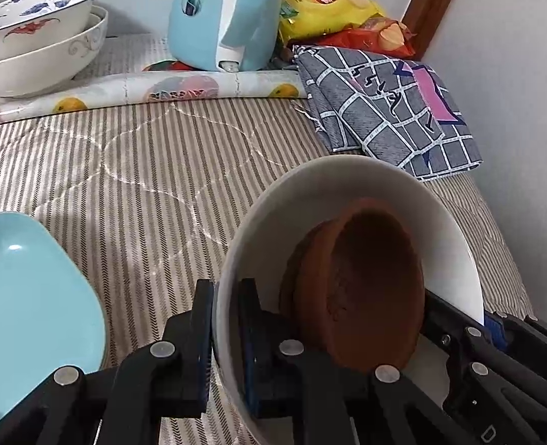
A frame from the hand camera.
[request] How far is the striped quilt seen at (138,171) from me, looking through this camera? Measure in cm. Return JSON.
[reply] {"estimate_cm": 25.6}
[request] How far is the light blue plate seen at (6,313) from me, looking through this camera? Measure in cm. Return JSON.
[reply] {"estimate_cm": 15.1}
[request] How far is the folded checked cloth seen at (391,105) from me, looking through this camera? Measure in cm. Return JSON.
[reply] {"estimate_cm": 36.0}
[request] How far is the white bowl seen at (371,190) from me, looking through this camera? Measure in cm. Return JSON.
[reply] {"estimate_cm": 13.1}
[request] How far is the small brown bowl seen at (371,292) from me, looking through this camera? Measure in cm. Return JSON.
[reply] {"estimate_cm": 13.3}
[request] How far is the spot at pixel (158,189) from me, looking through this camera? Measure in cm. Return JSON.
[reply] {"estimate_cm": 25.4}
